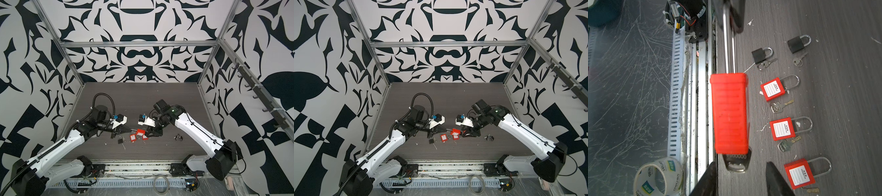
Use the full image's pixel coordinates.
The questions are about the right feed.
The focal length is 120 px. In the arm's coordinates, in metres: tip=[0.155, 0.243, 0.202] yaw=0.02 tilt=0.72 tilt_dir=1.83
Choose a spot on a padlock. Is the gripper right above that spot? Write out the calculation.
Padlock: pixel (730, 112)
Going straight down, the gripper lands at: (741, 167)
Error right in the image ≈ 0.001 m
Error up in the image ≈ 0.036 m
Image right, in the arm's axes = (cos(yaw), sin(yaw)) = (cos(0.02), sin(0.02)) = (1.000, 0.020)
Image up, in the arm's axes = (-sin(yaw), cos(yaw)) = (-0.020, 1.000)
Move = error right × image right + error up × image up = 0.001 × (1.000, 0.020) + 0.036 × (-0.020, 1.000) = (0.000, 0.036) m
Target = tip + move = (0.155, 0.243) + (0.000, 0.036) = (0.155, 0.279) m
Distance to move = √(0.000² + 0.036²) = 0.036 m
Lined up (within 0.02 m)? 0.036 ≥ 0.02, so no
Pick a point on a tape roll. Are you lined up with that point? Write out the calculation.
Tape roll: pixel (657, 180)
Going straight down, the gripper lands at: (741, 167)
Error right in the image ≈ -0.254 m
Error up in the image ≈ -0.091 m
Image right, in the arm's axes = (cos(yaw), sin(yaw)) = (cos(0.02), sin(0.02)) = (1.000, 0.020)
Image up, in the arm's axes = (-sin(yaw), cos(yaw)) = (-0.020, 1.000)
Move = error right × image right + error up × image up = -0.254 × (1.000, 0.020) + (-0.091) × (-0.020, 1.000) = (-0.252, -0.096) m
Target = tip + move = (0.155, 0.243) + (-0.252, -0.096) = (-0.097, 0.147) m
Distance to move = √((-0.252)² + (-0.096)²) = 0.270 m
Lined up (within 0.02 m)? 0.270 ≥ 0.02, so no
